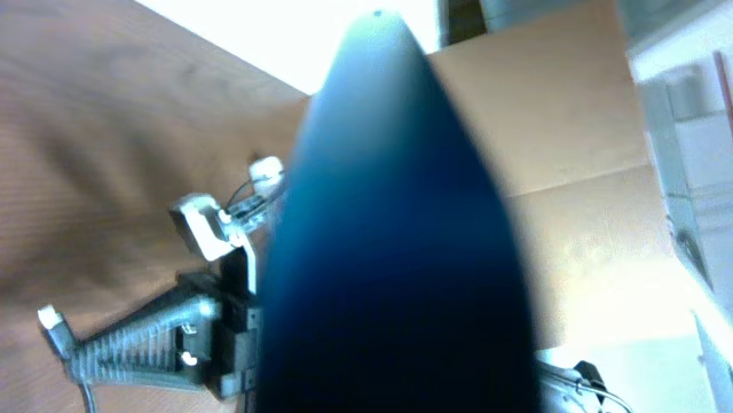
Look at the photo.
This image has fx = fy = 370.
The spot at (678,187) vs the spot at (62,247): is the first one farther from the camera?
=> Yes
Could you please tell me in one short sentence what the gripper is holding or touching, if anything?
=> The dark blue pointed shape in front of the camera, possibly the gripper's own finger, hides the area, so I can't see it holding anything.
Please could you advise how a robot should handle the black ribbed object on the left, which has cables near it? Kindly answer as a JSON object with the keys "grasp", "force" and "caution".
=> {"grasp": "close on the solid black body rather than on the cables", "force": "gentle to moderate", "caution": "avoid snagging or pulling the nearby cables and connectors"}
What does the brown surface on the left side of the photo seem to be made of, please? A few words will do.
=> Wood, or a wood-look material
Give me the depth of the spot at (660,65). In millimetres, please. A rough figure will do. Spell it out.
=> Two thousand five hundred ten millimetres
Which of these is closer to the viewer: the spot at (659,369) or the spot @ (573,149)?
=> The spot @ (573,149)
